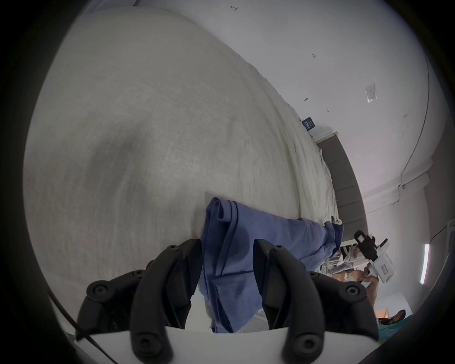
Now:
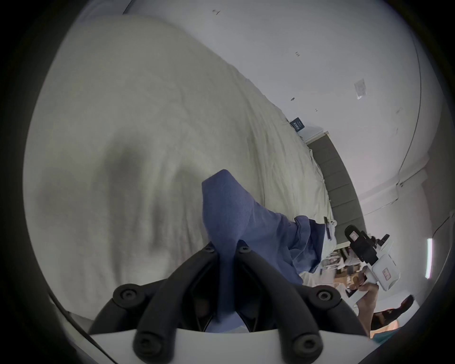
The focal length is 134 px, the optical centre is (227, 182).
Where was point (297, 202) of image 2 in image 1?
[316, 205]
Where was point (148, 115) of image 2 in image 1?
[213, 127]
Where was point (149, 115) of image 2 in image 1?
[214, 127]
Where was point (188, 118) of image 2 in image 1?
[243, 130]
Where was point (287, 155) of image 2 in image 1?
[306, 158]
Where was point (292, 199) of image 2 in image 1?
[311, 202]
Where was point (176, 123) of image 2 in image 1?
[236, 137]
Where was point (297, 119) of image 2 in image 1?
[309, 118]
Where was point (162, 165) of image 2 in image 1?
[236, 182]
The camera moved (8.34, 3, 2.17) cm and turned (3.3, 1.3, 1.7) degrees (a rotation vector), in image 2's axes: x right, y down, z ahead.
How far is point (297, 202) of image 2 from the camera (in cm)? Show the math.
In image 1: (316, 205)
Lens distortion: too large to triangulate
Depth ≈ 41.5 cm
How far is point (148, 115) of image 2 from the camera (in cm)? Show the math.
In image 1: (213, 127)
Lens distortion: too large to triangulate
Depth ≈ 14.8 cm
